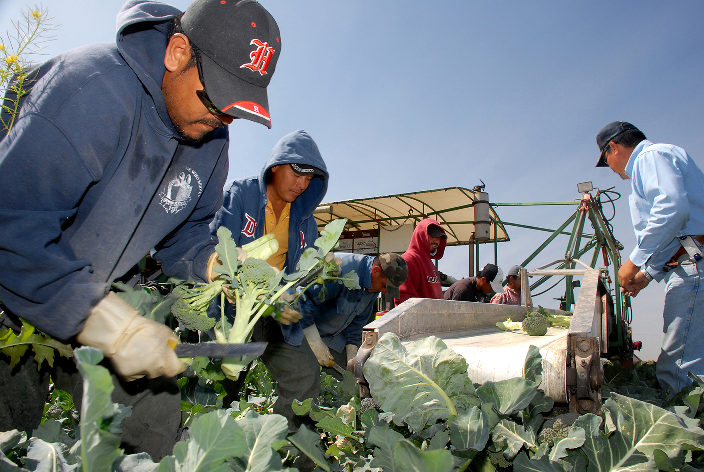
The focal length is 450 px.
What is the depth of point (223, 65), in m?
0.92
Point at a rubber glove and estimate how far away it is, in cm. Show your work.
Pixel: (131, 339)
Opposite edges: (90, 314), (180, 372)
Span in the image = √((180 − 90)² + (372 − 314)²) = 107 px
Actual span ≈ 17.9 cm
Distance = focal length × actual span ÷ span in the image = 450 × 17.9 ÷ 107 = 75.3 cm
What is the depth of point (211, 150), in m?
1.16
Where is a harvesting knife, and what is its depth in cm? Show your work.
Pixel: (219, 349)
Opposite edges: (176, 350), (265, 348)
Span in the image = √((265 − 176)² + (350 − 348)²) = 89 px
Actual span ≈ 15.4 cm
Distance = focal length × actual span ÷ span in the image = 450 × 15.4 ÷ 89 = 77.9 cm
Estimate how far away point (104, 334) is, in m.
0.76
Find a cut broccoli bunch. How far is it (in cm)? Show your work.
Pixel: (254, 287)
Opposite edges: (183, 324), (345, 221)
Span in the image = √((345 − 183)² + (324 − 221)²) = 192 px
Actual span ≈ 41.8 cm
Distance = focal length × actual span ÷ span in the image = 450 × 41.8 ÷ 192 = 98.0 cm
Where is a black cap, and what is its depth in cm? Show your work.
Pixel: (609, 137)
Opposite edges: (595, 166), (622, 121)
Span in the image = √((622 − 595)² + (166 − 121)²) = 52 px
Actual span ≈ 22.4 cm
Distance = focal length × actual span ÷ span in the image = 450 × 22.4 ÷ 52 = 193.8 cm
